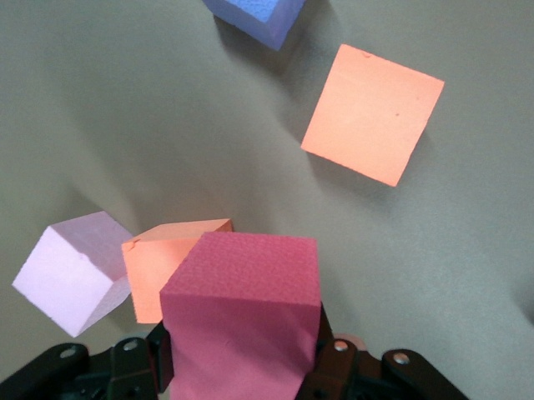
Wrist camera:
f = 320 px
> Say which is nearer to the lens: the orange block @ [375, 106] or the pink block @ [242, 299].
pink block
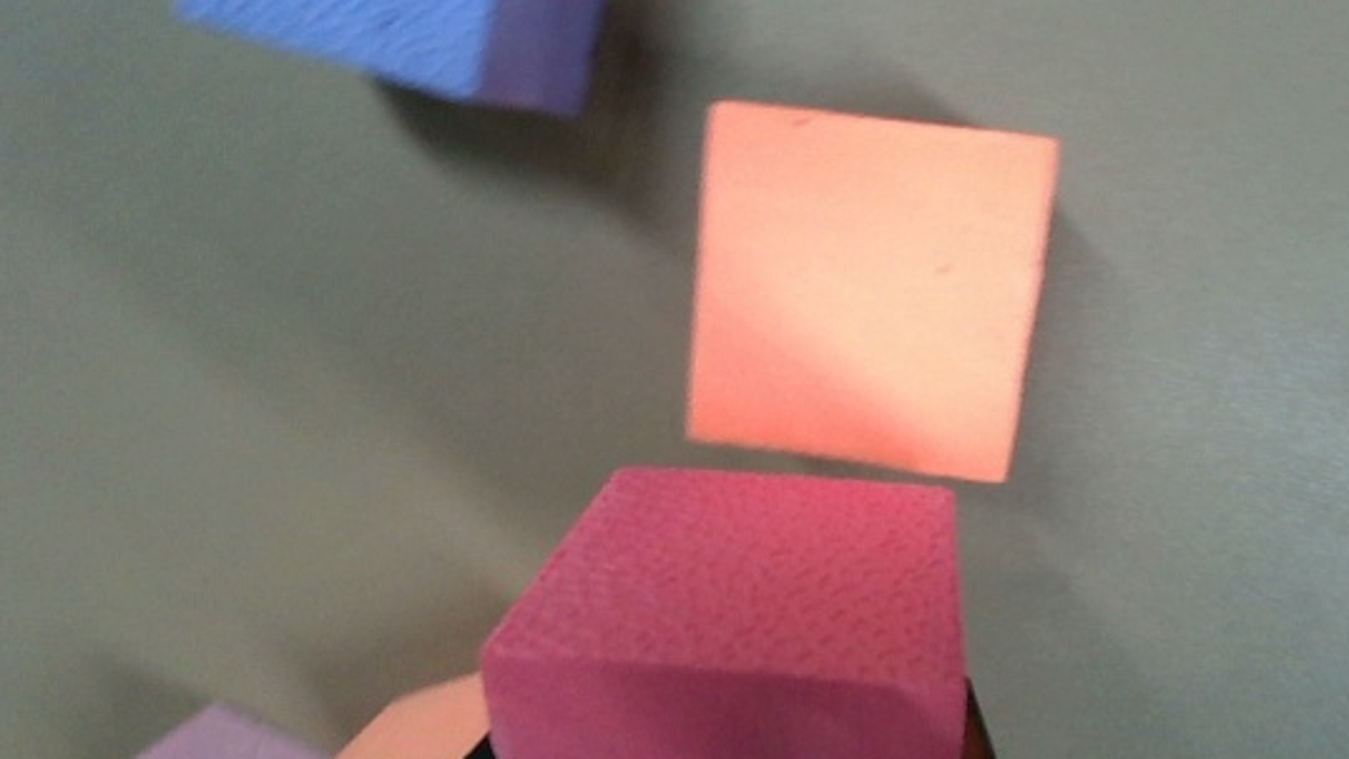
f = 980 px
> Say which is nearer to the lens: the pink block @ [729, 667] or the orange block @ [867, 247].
pink block
